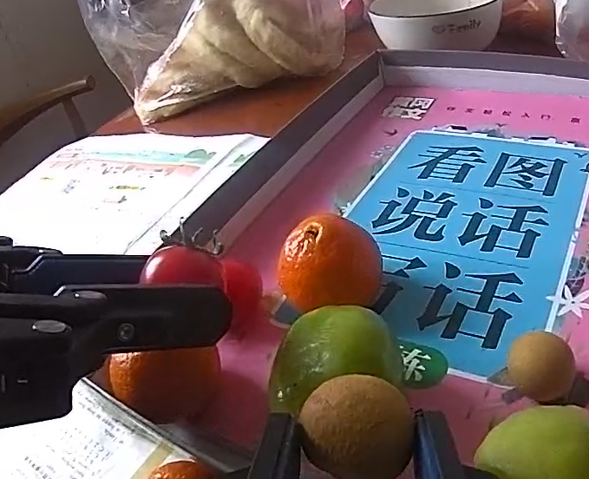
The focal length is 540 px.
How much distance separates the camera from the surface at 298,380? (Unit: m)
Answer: Roughly 0.156 m from the viewpoint.
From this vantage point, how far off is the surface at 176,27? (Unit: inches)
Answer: Roughly 17.8 in.
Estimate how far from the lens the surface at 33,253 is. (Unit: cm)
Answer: It's about 16.4 cm away.
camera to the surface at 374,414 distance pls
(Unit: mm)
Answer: Roughly 109 mm.
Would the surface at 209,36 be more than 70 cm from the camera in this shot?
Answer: No
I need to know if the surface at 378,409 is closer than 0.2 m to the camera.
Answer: Yes
